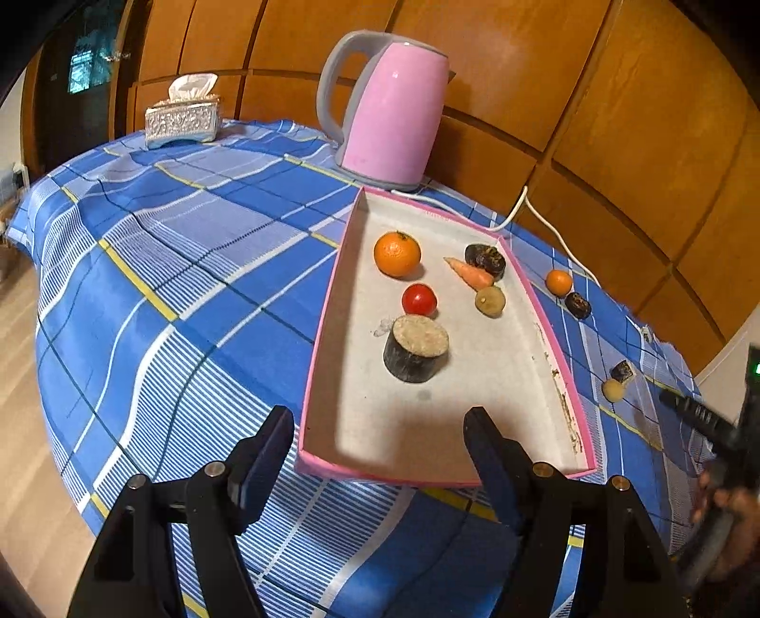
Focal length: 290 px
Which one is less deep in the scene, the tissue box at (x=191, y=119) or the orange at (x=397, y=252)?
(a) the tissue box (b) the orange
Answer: b
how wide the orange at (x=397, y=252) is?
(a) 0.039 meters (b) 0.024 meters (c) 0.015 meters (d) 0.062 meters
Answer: a
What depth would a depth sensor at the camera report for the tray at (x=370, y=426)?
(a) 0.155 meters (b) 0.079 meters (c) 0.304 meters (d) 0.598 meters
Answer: a
